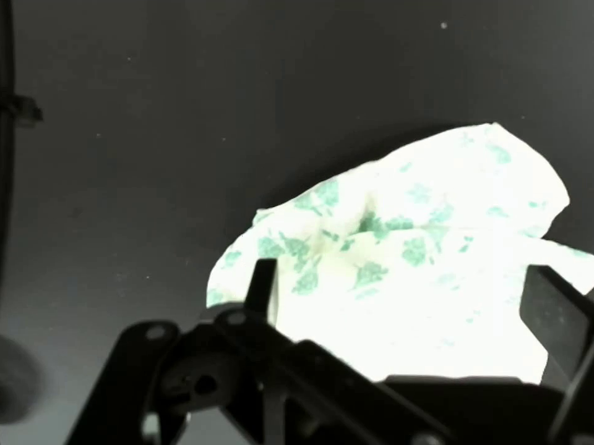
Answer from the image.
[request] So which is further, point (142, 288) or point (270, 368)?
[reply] point (142, 288)
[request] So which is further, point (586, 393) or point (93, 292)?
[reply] point (93, 292)
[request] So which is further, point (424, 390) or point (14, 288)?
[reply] point (14, 288)
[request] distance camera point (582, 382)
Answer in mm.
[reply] 84
